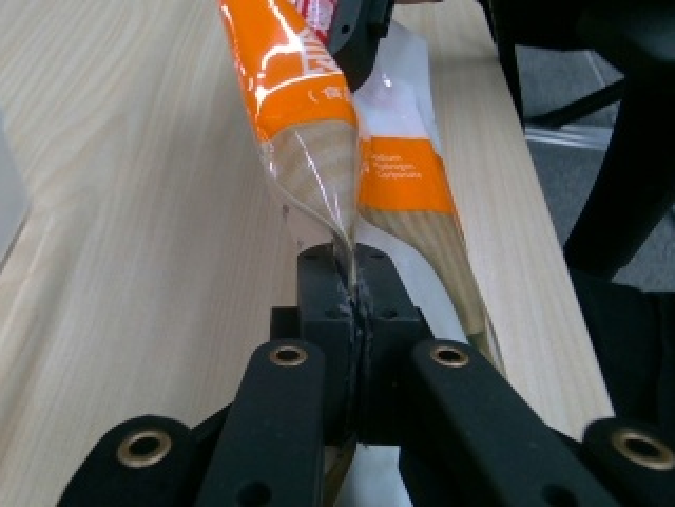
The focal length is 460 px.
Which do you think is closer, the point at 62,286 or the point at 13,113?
the point at 62,286

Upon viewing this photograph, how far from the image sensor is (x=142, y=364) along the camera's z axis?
16.9 cm

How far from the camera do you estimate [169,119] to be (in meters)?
0.254

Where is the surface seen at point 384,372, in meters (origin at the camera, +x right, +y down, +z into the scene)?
(0.008, 0.021, 0.082)

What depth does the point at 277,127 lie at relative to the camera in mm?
112

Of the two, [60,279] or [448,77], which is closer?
[60,279]

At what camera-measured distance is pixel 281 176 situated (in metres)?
0.109

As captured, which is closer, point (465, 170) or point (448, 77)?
point (465, 170)

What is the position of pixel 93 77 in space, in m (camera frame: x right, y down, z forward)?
(-0.149, -0.108, 0.267)

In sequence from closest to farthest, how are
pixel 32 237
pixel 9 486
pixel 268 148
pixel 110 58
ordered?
pixel 268 148, pixel 9 486, pixel 32 237, pixel 110 58

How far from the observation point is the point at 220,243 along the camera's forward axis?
208 millimetres

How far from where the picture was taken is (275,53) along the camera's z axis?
0.120 metres

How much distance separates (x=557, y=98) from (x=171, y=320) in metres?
1.632

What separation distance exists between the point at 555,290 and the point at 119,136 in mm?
236

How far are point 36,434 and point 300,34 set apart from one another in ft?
0.510

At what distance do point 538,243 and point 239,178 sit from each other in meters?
0.155

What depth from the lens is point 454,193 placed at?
250 mm

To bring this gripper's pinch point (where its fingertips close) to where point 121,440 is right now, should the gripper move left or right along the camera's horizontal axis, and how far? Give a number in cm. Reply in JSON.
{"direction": "left", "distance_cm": 2.7}

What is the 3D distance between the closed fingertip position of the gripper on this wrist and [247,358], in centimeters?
8.0

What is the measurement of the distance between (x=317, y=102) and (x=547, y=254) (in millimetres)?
166

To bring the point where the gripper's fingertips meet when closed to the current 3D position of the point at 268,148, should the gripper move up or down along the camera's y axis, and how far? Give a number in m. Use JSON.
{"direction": "up", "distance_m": 0.033}

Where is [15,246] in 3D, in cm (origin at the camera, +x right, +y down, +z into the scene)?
(-14.2, -0.3, 19.0)

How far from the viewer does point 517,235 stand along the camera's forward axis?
23.9 centimetres

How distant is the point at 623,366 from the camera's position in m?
0.284

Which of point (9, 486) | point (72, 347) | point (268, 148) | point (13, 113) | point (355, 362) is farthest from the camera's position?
point (13, 113)

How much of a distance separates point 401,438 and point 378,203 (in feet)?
0.256

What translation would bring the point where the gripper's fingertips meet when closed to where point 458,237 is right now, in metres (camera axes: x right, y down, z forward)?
(0.038, -0.013, 0.036)
